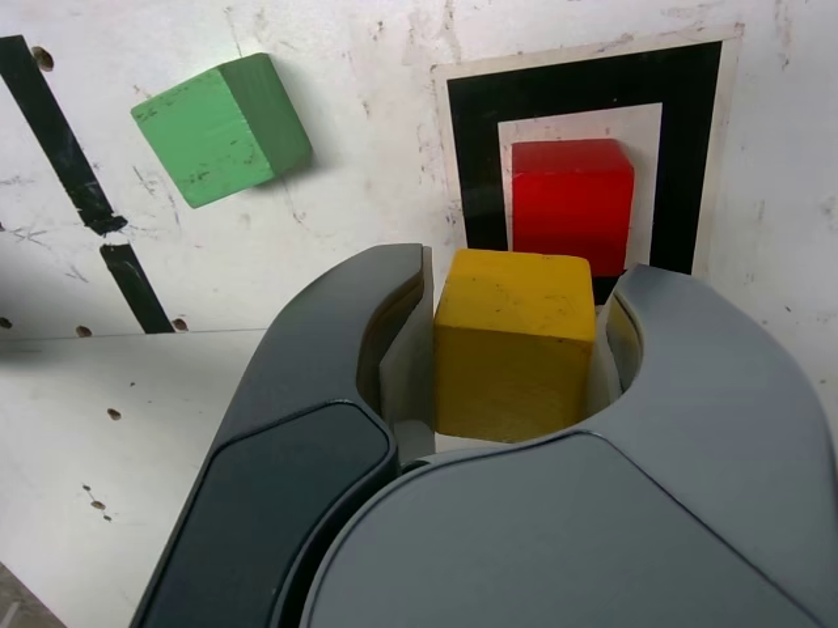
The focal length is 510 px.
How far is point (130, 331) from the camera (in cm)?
29.3
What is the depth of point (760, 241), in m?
0.214
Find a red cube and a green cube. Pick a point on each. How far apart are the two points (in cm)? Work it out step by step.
Red cube: pixel (571, 186), depth ≈ 17.0 cm
Green cube: pixel (225, 131), depth ≈ 17.9 cm
Difference across the image ≈ 12.1 cm
Depth difference = 17.9 - 17.0 = 0.9 cm
Straight-line distance = √(difference across the image² + depth difference²) = √(12.1² + 0.9²) = 12.1 cm
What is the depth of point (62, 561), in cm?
46.3
